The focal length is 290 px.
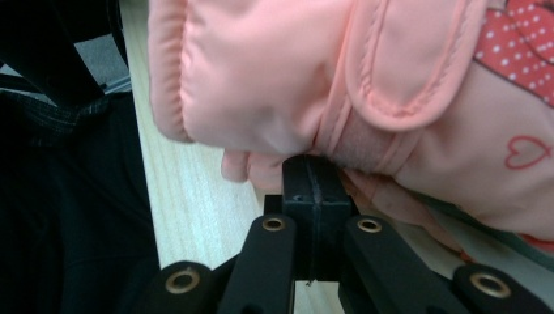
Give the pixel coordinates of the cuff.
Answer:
(261,84)

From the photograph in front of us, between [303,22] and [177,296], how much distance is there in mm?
74

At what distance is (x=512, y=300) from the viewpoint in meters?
0.051

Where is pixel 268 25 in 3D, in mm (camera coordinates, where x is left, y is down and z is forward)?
(2, -38, 81)

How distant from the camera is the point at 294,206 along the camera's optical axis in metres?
0.075

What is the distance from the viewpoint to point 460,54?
0.072m

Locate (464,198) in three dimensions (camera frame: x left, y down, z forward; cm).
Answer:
(-6.2, 1.4, 9.3)

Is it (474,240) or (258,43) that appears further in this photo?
(474,240)

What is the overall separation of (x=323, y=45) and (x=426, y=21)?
2.7 centimetres

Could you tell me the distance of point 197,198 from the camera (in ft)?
0.480

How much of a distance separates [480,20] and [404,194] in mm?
65

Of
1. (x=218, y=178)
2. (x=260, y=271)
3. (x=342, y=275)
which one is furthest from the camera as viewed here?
(x=218, y=178)

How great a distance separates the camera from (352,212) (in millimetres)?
81

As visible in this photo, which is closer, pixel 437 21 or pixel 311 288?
pixel 437 21

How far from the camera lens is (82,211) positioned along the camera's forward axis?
0.253m

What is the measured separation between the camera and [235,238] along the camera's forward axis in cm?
13.2

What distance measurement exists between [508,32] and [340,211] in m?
0.062

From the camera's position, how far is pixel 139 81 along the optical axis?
7.72 inches
